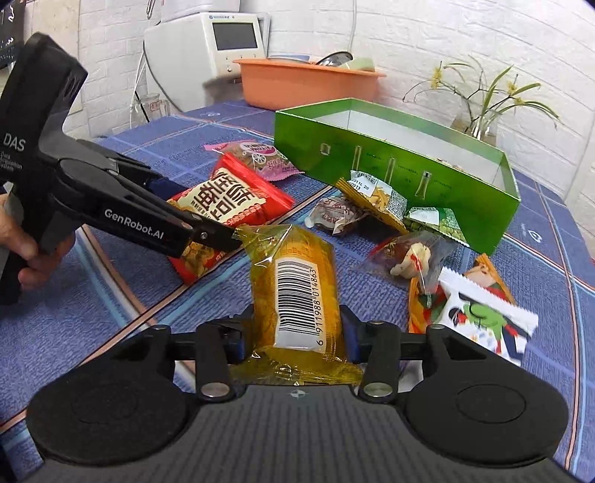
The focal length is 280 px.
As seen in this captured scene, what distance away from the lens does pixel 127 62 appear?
0.771 metres

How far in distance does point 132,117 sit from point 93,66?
11.76 inches

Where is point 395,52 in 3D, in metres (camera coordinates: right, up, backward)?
(0.243, 0.481, -0.555)

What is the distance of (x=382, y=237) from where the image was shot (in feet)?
0.801

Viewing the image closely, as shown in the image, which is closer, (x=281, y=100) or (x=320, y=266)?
(x=320, y=266)

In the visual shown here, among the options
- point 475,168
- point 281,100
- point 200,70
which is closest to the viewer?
point 475,168

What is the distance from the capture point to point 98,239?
0.695ft

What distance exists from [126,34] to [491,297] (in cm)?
128.9

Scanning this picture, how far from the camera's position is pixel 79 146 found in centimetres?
14.4

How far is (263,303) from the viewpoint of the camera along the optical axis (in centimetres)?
12.1

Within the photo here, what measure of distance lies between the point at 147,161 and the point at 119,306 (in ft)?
0.852

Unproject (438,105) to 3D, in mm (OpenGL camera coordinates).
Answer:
(345, 338, -565)

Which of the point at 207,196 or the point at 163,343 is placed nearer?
the point at 163,343

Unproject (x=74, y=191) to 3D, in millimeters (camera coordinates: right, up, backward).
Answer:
(-108, 24, -99)

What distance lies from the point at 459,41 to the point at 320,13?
0.397 meters

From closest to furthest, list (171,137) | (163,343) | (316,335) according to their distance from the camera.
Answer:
(163,343)
(316,335)
(171,137)

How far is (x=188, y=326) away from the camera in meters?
0.159

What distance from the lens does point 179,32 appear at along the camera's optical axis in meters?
0.615

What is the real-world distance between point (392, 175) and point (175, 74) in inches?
32.72

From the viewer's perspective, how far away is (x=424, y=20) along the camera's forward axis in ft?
1.507

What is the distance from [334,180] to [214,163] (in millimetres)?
158

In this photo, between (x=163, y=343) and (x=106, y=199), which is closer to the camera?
(x=163, y=343)

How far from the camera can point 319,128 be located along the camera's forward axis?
277 millimetres
